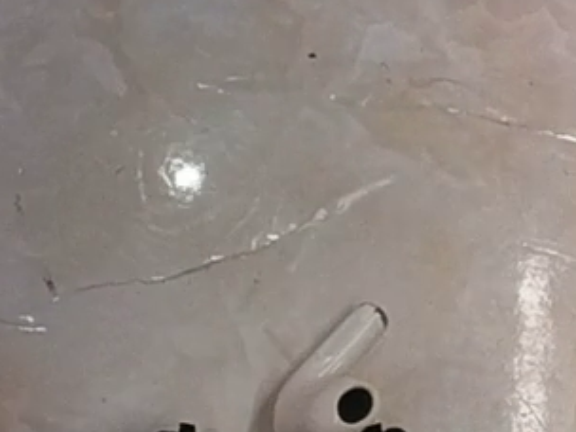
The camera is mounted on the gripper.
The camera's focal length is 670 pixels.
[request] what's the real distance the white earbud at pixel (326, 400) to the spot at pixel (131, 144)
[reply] 0.063m
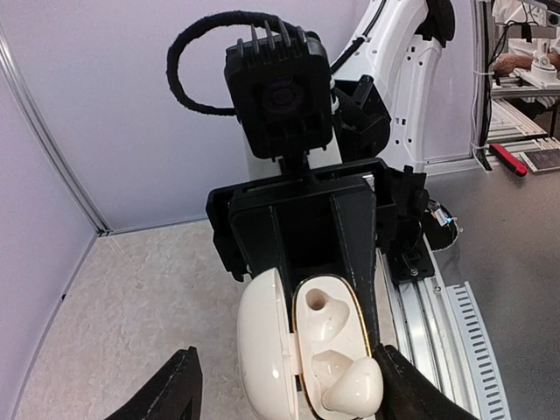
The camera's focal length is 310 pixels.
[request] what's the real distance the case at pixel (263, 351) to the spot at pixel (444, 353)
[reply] 0.367m
